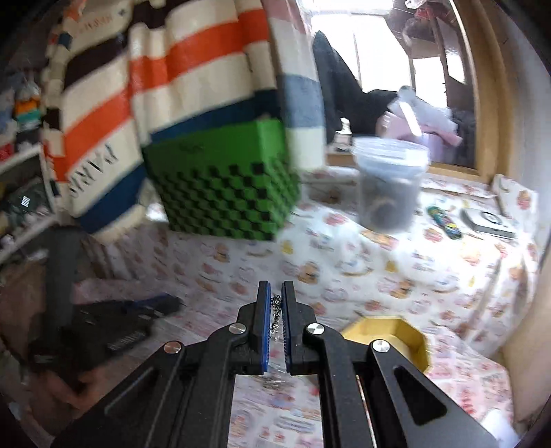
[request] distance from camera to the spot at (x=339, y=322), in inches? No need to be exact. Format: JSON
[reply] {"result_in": 11}
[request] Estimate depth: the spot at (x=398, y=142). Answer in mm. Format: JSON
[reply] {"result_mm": 192}
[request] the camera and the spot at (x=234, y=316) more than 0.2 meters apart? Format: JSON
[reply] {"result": true}
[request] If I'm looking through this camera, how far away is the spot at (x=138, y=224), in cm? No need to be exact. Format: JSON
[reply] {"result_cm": 35}
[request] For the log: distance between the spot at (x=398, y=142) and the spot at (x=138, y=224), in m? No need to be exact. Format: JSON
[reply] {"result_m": 0.45}
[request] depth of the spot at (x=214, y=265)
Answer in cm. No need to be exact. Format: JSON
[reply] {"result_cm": 33}
